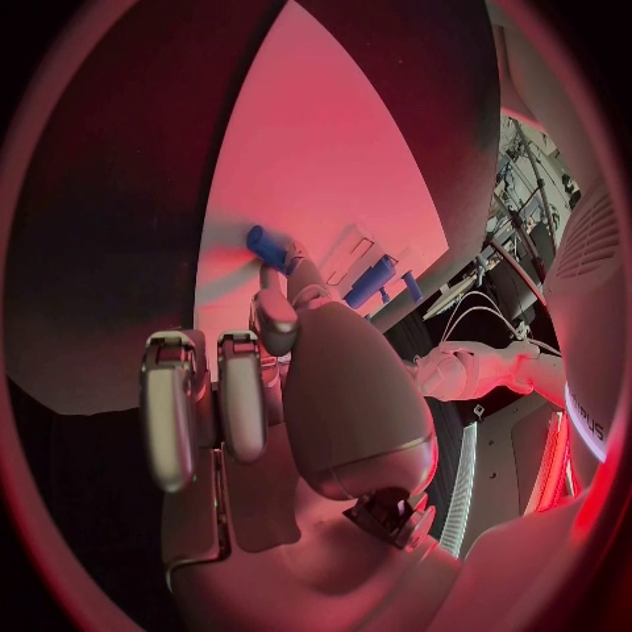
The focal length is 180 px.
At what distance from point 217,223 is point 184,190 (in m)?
0.025

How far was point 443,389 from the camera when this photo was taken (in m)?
0.306

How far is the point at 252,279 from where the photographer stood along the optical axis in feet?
0.465

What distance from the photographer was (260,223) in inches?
4.13

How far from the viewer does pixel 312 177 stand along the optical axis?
9.5cm

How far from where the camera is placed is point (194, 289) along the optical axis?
0.402ft

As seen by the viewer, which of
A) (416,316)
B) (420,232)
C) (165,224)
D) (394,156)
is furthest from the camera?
(416,316)

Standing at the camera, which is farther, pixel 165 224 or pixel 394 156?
pixel 394 156

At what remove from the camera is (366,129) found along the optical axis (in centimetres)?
8.1

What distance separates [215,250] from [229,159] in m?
0.050

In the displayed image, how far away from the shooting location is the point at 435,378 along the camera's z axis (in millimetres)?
310

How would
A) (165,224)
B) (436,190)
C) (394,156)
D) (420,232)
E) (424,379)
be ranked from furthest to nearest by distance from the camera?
1. (424,379)
2. (420,232)
3. (436,190)
4. (394,156)
5. (165,224)

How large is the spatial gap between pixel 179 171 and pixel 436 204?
0.801 feet

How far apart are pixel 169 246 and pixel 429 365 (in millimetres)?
443

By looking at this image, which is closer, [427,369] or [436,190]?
[436,190]

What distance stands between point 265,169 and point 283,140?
0.052ft

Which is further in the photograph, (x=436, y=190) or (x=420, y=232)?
(x=420, y=232)

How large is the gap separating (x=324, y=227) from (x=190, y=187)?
9.5cm

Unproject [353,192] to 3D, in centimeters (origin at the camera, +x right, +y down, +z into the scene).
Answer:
(3.1, -7.2, 11.6)

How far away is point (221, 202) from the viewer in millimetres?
82

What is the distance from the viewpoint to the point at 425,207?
0.162 metres

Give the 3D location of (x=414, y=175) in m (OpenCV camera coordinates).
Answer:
(0.090, -0.098, 0.121)

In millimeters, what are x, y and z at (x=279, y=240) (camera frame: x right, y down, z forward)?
(-23, -43, 122)
